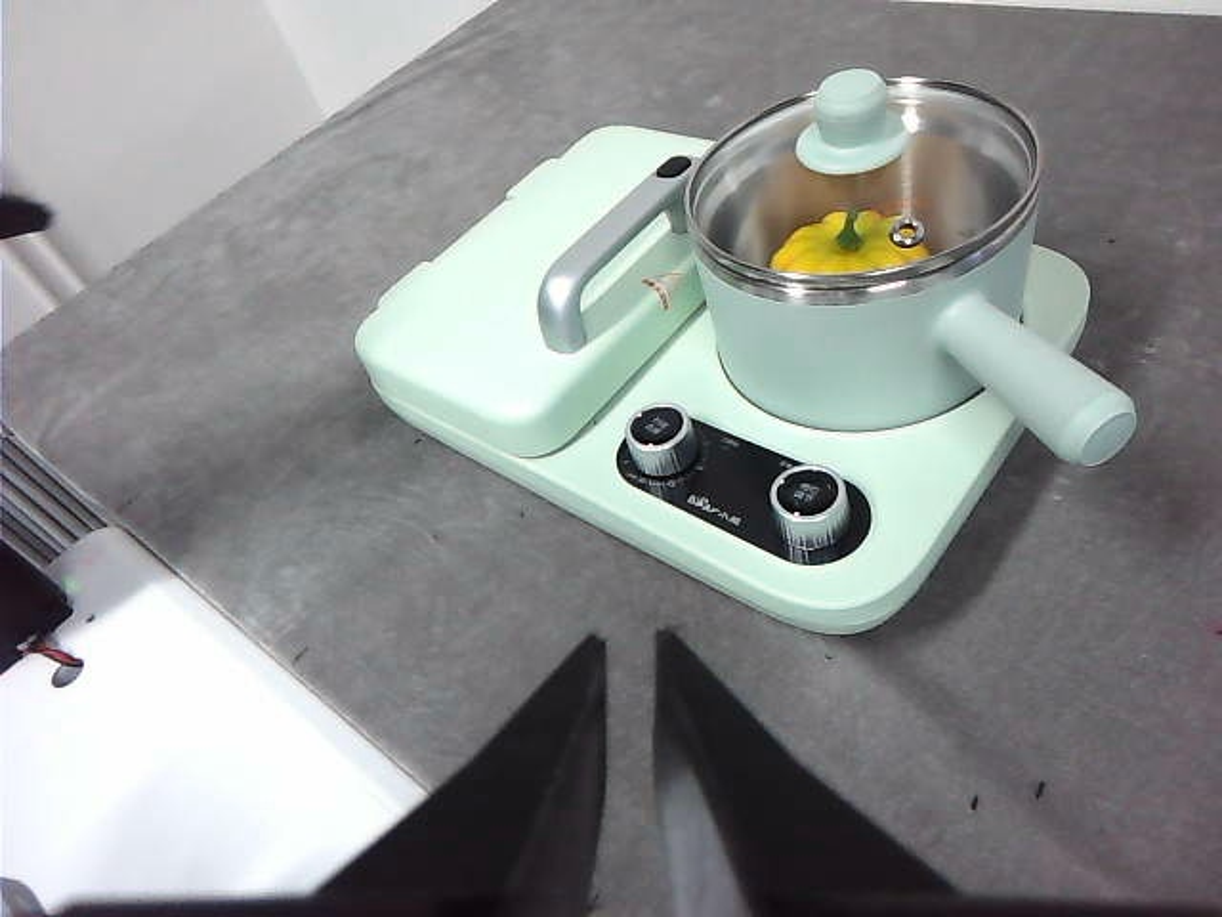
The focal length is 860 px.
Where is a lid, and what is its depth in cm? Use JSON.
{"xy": [930, 153], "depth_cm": 40.3}
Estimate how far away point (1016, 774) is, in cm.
34.9
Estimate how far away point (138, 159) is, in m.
1.389
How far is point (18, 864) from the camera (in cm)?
43.4
